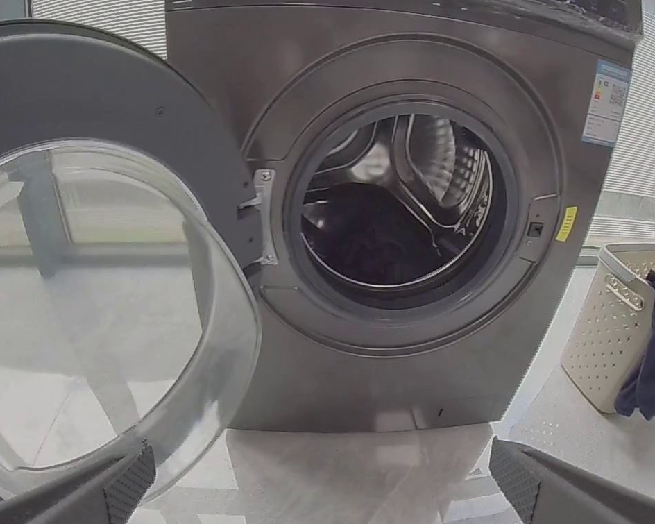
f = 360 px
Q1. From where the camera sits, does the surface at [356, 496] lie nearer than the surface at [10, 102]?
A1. nope

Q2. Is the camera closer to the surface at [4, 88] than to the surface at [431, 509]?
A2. yep

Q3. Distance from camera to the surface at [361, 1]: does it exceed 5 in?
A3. yep

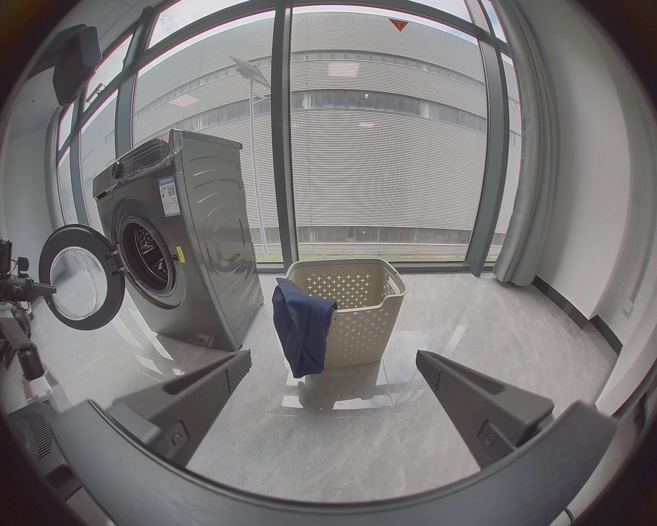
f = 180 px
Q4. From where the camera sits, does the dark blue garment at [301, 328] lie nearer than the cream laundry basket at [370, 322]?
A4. yep

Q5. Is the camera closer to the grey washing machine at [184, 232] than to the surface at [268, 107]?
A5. yep

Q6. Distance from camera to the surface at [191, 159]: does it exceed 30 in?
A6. nope

